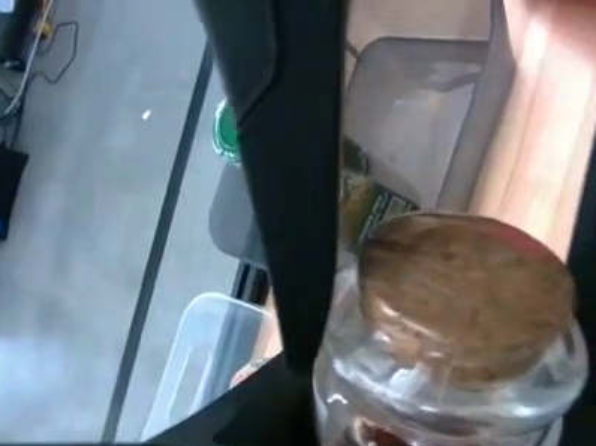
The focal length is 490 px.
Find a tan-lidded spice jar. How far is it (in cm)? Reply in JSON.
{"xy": [451, 367], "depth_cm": 6.3}
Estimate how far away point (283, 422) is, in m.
0.07
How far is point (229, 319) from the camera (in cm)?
34.4
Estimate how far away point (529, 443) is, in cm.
6.9
